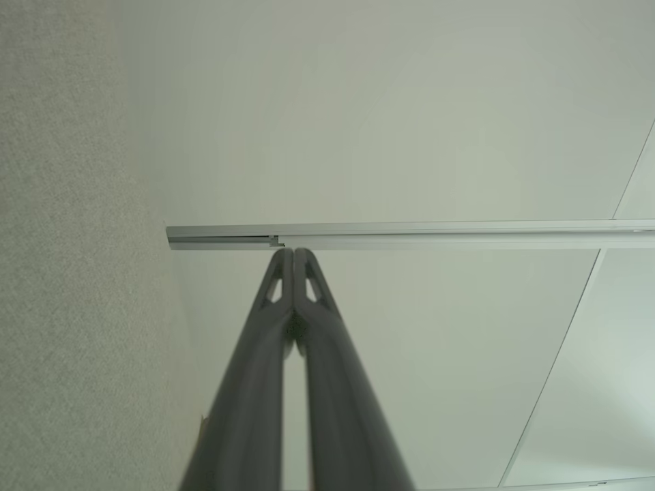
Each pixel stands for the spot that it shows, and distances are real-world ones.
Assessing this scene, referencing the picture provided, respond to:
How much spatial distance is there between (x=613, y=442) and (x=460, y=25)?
48.22 inches

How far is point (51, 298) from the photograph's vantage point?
19.6 cm

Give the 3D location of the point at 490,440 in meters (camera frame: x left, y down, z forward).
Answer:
(-0.484, 0.580, 1.034)

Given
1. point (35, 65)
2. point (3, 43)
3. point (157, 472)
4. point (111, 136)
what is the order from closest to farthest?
point (3, 43) < point (35, 65) < point (111, 136) < point (157, 472)

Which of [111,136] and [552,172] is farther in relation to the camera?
[552,172]

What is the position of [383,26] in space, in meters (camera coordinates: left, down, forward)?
(-0.096, -0.380, 0.571)

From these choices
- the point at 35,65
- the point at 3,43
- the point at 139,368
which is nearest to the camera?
the point at 3,43

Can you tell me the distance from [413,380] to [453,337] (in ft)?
0.565

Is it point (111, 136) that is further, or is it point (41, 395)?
point (111, 136)

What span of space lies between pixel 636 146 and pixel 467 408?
0.756 metres

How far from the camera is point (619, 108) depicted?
2.153 ft

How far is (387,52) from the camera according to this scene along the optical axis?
591 millimetres

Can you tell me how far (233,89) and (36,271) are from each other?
0.513 m

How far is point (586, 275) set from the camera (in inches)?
31.53

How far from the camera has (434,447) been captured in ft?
3.419

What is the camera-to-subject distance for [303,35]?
0.567 metres

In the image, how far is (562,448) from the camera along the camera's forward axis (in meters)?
1.035

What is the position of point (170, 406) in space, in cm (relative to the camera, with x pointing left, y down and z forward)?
(18.4, 18.9, 38.1)

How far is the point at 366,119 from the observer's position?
64.0 centimetres

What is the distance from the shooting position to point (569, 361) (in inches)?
35.14

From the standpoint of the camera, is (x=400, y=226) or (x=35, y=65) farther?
(x=400, y=226)

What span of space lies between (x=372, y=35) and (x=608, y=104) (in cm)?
48.0

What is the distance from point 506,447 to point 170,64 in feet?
4.377
